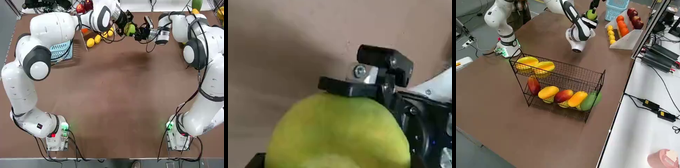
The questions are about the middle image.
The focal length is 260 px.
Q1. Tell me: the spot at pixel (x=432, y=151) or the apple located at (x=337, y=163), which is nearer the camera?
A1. the apple located at (x=337, y=163)

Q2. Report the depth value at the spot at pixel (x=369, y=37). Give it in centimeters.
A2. approximately 54.7 centimeters

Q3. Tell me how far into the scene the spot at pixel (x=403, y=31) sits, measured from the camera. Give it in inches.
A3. approximately 23.4 inches

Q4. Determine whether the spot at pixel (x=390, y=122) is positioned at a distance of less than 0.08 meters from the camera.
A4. nope

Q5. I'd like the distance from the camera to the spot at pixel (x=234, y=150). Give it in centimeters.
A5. approximately 47.7 centimeters

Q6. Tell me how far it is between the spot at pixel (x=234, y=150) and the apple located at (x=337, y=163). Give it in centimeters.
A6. approximately 40.7 centimeters

